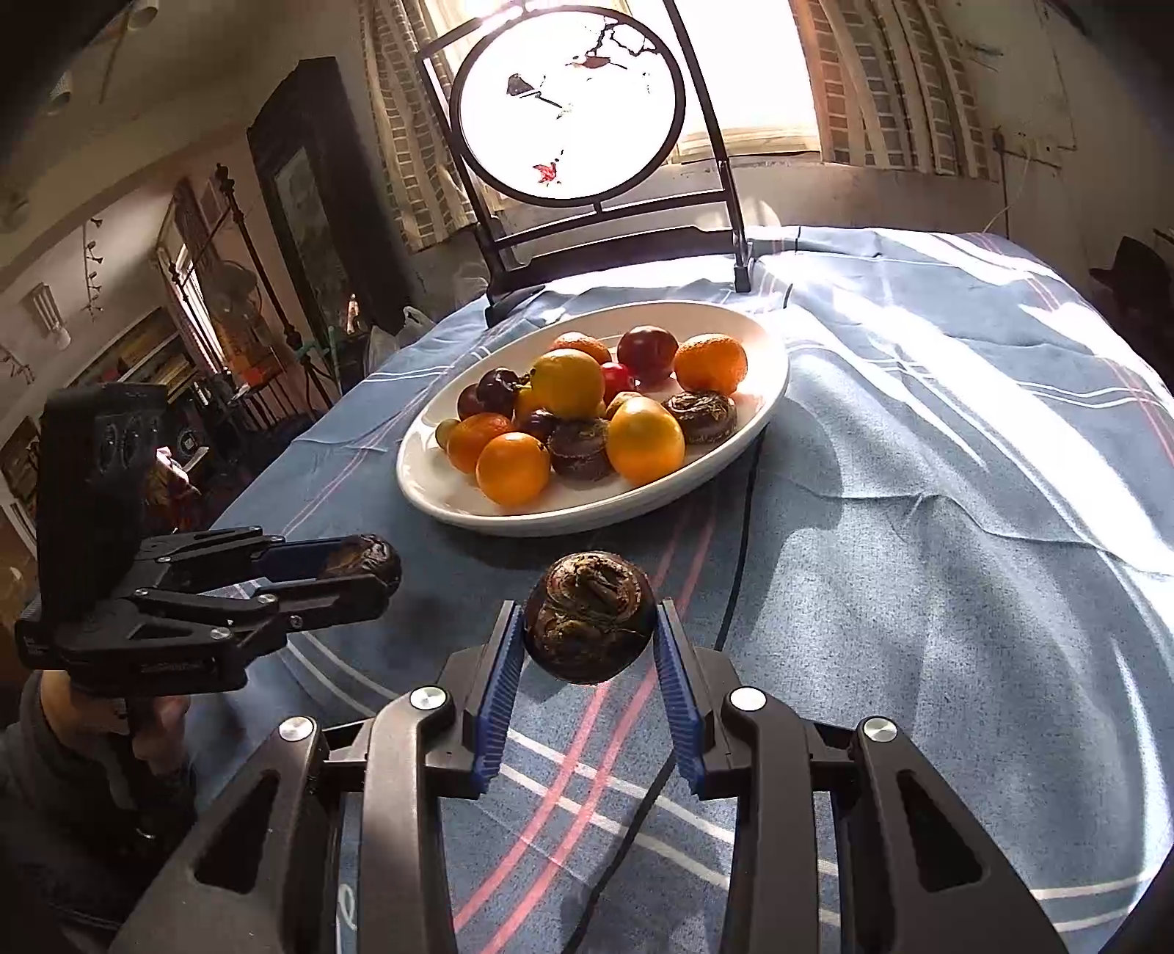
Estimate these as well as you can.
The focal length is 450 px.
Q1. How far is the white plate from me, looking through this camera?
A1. Depth: 26.9 cm.

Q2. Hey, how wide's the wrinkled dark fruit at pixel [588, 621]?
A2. Something like 3.3 cm.

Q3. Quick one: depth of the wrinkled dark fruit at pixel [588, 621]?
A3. Looks like 11.1 cm.

